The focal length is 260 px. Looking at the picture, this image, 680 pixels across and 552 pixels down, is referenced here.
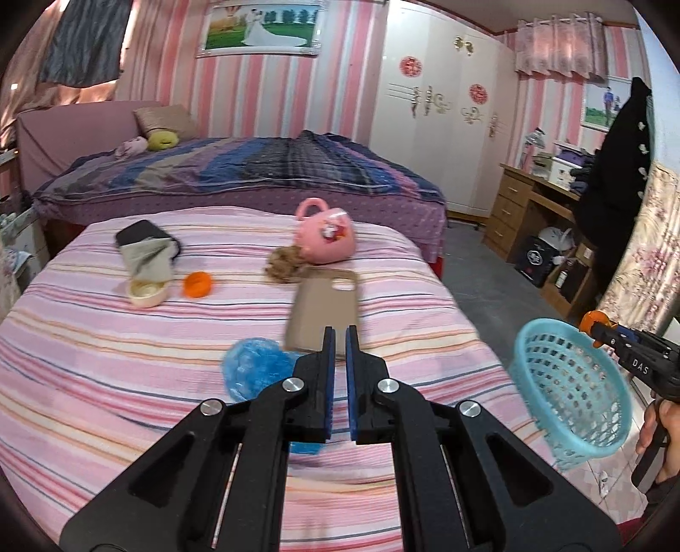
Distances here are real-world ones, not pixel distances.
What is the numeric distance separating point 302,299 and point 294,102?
271.3cm

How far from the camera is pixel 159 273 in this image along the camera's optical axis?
0.27m

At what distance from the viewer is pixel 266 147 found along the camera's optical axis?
1.39 metres

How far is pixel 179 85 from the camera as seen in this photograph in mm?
1925

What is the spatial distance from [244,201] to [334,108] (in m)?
2.15

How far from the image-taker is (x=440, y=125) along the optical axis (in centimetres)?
204.7

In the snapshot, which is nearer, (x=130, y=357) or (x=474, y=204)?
(x=130, y=357)

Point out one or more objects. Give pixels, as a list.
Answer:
- striped bed [106,353]

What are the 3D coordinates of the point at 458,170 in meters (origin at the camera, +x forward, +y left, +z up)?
(2.291, -1.183, 0.993)

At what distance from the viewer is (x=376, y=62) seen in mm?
1938

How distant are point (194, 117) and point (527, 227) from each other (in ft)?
11.04

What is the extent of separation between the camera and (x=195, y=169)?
0.86m

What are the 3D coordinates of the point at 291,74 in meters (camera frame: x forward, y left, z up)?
(2.136, 0.500, 2.021)

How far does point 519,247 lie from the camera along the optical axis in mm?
1744

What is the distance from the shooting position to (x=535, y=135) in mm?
1499

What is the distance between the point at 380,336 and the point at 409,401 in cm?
20.8

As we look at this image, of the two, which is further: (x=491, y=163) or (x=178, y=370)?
(x=491, y=163)

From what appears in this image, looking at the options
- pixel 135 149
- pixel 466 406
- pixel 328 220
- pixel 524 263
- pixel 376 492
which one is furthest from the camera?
pixel 524 263
